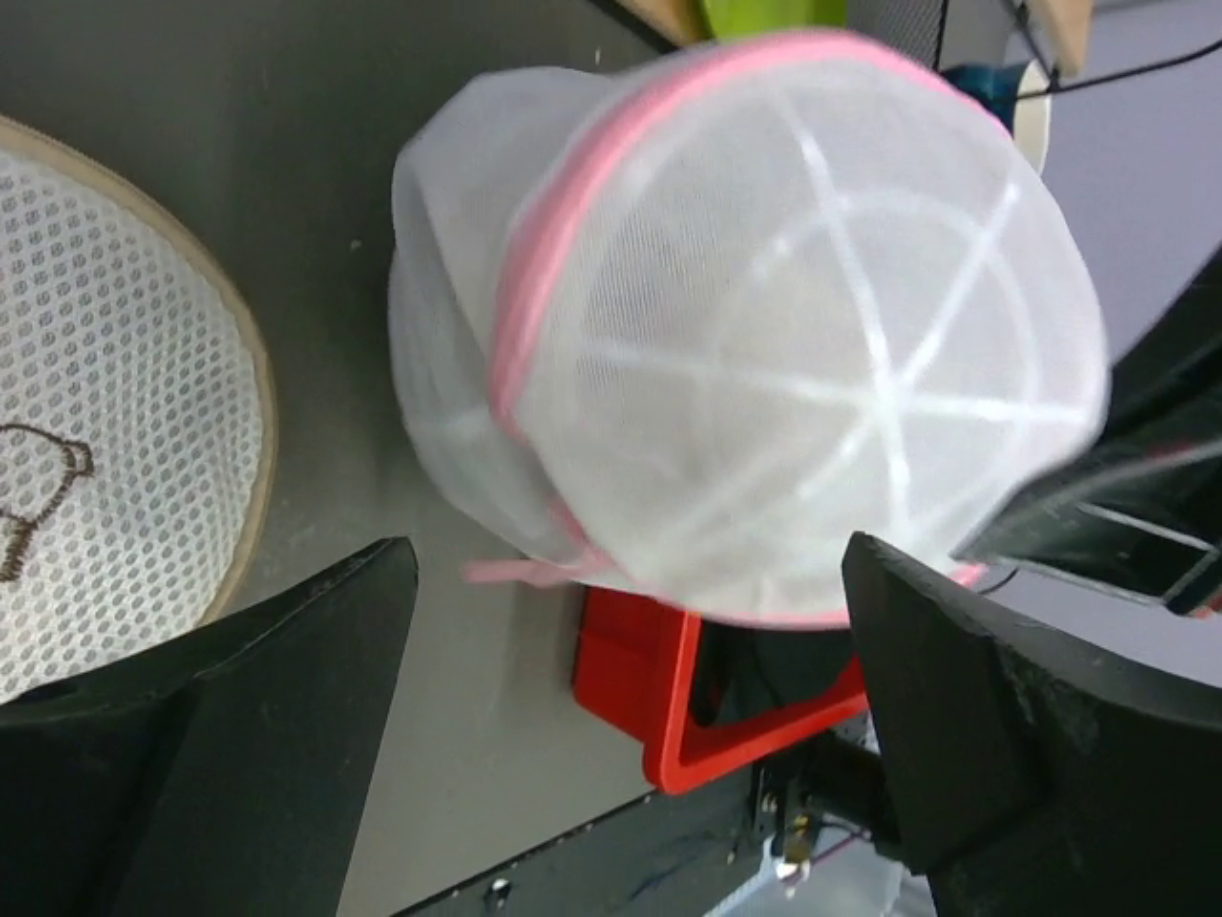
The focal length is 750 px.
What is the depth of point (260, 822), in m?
0.09
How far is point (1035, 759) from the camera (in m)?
0.08
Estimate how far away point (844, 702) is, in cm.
48.8
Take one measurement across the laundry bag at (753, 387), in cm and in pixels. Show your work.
Real span ≈ 14.3 cm
Endpoints: (705, 45), (787, 624)
Apparent span = sqrt((787 - 705)^2 + (624 - 45)^2) = 585 px
